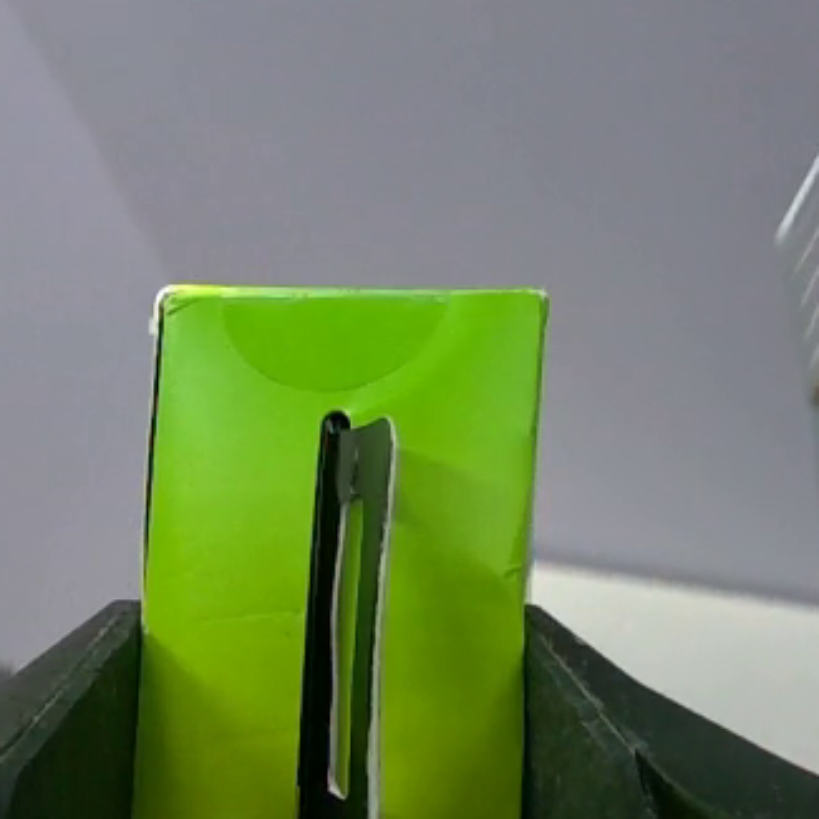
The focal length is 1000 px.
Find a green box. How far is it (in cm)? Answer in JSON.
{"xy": [270, 374], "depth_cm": 12.6}
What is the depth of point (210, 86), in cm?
77.0
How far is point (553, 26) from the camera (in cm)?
58.6
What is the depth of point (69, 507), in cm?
92.0
